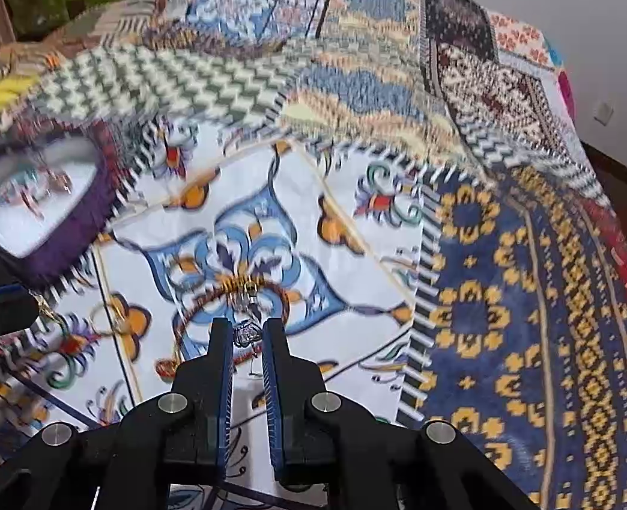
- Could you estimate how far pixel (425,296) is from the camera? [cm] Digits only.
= 18.8
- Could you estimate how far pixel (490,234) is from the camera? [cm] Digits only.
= 19.9
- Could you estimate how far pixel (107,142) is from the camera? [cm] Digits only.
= 24.5
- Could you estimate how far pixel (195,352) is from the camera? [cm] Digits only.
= 17.5
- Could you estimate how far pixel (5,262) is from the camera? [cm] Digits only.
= 16.1
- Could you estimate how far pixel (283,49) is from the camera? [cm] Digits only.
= 44.5
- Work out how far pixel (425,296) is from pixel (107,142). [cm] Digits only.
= 24.8
